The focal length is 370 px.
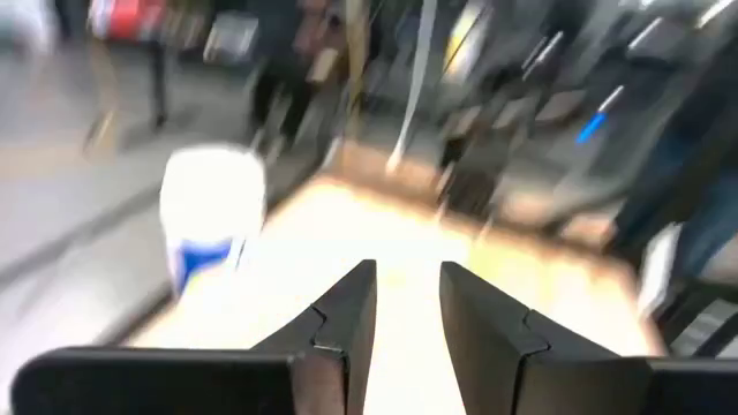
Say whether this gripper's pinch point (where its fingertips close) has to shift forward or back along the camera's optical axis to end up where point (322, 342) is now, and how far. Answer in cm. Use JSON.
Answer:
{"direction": "back", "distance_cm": 4.9}

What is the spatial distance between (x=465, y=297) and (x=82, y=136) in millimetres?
3406

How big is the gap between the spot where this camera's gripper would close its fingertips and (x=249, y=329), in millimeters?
468

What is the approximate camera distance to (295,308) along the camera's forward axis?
56.3 cm

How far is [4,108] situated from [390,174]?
135.74 inches

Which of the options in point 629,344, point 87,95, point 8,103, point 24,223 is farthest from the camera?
point 87,95

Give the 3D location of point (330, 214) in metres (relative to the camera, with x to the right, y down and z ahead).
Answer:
(-0.089, 0.008, 0.796)

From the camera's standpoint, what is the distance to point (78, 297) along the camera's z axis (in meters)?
1.571

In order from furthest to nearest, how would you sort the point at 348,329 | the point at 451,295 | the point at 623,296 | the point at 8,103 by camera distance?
the point at 8,103 → the point at 623,296 → the point at 451,295 → the point at 348,329

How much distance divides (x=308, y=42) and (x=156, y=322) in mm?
2497

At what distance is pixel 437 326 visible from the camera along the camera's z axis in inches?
22.94

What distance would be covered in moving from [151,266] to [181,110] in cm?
212.6

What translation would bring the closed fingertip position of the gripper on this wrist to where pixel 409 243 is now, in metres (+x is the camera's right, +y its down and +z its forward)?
(0.066, 0.047, 0.649)

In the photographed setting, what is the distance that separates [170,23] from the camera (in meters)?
2.299

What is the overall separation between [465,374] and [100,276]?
205.9 cm

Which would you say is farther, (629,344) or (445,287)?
(629,344)

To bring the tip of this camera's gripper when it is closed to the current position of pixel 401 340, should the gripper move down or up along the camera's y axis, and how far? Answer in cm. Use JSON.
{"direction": "down", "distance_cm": 17.1}

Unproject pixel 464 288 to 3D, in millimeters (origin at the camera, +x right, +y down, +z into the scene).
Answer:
(21, 18, 85)

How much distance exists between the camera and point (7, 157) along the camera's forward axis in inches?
90.25

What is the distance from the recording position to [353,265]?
670 mm

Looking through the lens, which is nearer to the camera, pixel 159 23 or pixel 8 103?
pixel 159 23

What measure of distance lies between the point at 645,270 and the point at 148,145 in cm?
303.1

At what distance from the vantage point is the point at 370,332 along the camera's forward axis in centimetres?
8.6

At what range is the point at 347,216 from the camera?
80.5cm

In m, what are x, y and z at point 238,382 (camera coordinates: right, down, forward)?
(-0.013, 0.016, 0.036)

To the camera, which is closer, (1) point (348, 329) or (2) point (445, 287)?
(1) point (348, 329)

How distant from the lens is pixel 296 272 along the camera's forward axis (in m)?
0.630
